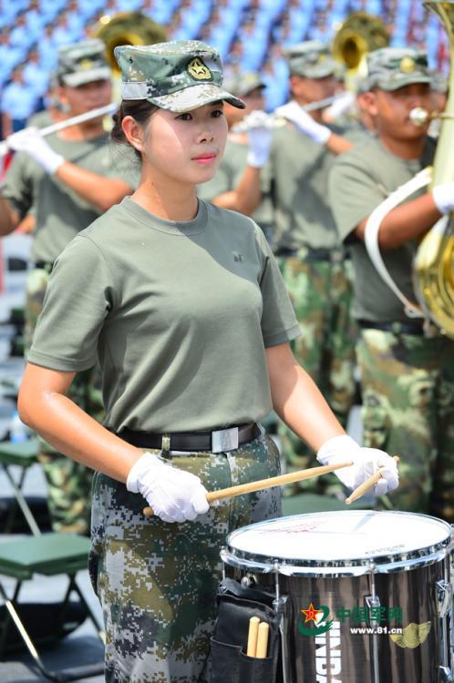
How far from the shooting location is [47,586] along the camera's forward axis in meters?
10.6

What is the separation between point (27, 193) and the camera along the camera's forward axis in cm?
1208

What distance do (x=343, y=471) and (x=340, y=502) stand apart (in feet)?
11.6

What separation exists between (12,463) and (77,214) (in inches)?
43.3

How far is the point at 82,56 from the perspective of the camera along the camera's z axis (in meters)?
12.0

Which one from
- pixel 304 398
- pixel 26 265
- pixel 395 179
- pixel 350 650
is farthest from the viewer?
pixel 26 265

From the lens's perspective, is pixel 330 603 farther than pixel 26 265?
No

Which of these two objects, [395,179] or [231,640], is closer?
[231,640]

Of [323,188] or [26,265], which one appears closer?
[323,188]

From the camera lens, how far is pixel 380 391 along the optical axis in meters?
9.55

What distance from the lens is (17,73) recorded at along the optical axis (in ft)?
161

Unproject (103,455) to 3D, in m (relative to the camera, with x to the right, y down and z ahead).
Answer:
(-0.23, 0.22, 5.14)

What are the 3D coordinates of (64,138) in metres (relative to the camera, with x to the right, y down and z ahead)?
(-0.73, -0.91, 12.17)

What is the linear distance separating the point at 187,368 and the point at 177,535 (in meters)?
0.34

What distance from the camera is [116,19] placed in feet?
48.4

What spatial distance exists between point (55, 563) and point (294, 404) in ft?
9.88

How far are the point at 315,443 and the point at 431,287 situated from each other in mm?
3353

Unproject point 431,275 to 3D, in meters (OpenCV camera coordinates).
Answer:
(0.68, -0.22, 9.01)

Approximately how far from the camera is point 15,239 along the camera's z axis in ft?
147

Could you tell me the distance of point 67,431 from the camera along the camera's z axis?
518cm

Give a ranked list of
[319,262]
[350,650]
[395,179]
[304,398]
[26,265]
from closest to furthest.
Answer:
[350,650] → [304,398] → [395,179] → [319,262] → [26,265]

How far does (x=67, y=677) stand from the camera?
866cm

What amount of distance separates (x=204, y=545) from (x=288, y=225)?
8021 mm
